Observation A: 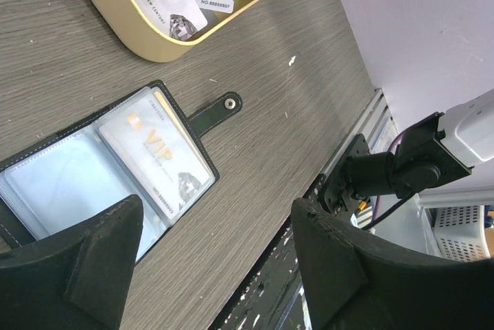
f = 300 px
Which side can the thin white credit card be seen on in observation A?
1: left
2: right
1: left
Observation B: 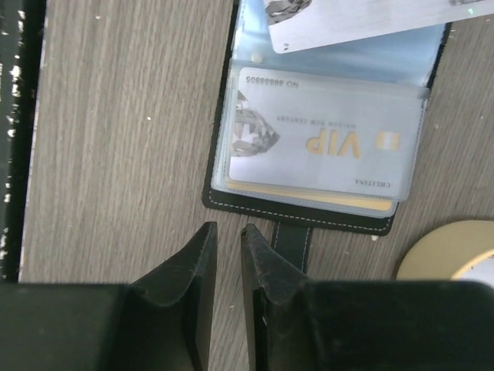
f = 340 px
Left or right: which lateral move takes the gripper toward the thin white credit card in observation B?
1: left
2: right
2: right
